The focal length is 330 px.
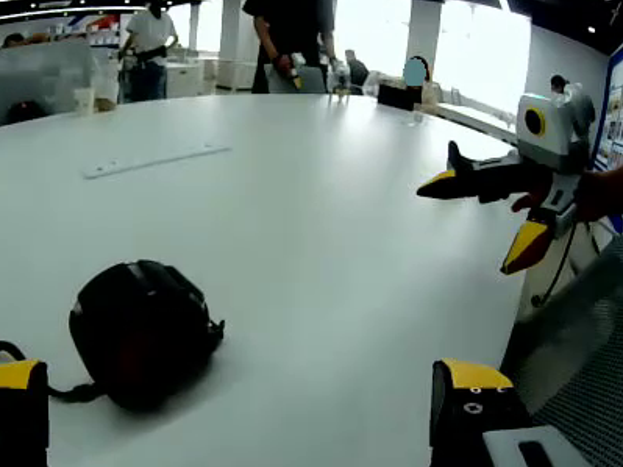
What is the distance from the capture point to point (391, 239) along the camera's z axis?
0.446m

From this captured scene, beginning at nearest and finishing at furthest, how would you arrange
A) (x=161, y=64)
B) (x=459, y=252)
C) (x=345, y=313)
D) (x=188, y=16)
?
(x=345, y=313) → (x=459, y=252) → (x=161, y=64) → (x=188, y=16)

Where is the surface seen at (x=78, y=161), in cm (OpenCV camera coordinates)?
(-43.7, -13.4, 50.2)

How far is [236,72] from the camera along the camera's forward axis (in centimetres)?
535.3

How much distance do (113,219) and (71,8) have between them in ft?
22.340

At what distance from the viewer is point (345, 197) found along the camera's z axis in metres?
0.546

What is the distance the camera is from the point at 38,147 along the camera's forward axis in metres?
0.535

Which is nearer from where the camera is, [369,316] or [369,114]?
[369,316]

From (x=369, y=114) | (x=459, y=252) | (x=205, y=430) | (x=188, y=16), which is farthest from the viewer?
(x=188, y=16)

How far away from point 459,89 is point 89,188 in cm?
564.0

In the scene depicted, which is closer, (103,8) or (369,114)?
(369,114)

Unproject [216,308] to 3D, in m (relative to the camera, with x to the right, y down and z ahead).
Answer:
(-0.084, 0.069, 0.285)

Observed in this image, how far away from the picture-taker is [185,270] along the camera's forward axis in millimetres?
316

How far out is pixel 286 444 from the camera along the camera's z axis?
0.627 feet

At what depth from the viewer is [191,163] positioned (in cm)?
57.2

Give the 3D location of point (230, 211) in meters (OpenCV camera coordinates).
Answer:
(-0.110, -0.030, 0.438)

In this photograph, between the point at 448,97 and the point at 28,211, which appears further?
the point at 448,97

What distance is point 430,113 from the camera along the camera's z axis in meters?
2.489

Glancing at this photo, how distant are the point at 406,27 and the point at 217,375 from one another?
6.085 meters

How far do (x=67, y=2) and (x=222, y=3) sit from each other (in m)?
3.122

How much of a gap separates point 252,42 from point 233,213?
5986mm

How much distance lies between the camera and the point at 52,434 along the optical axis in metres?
0.133

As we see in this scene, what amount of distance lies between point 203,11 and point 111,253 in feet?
21.885
